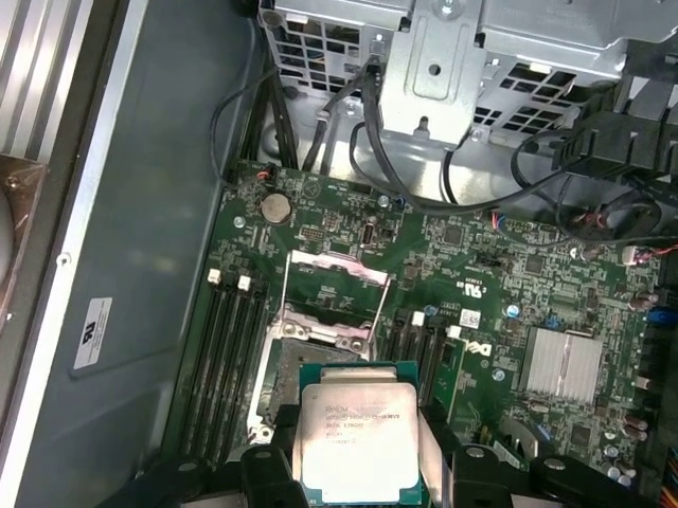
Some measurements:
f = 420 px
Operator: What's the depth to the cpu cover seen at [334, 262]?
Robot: 29 centimeters.
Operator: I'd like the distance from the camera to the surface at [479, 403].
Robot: 28 centimeters.
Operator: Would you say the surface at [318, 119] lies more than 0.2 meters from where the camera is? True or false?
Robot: True.
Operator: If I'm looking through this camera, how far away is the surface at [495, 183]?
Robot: 30 centimeters.
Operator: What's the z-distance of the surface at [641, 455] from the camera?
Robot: 27 centimeters.
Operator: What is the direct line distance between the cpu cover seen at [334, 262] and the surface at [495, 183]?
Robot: 13 centimeters.
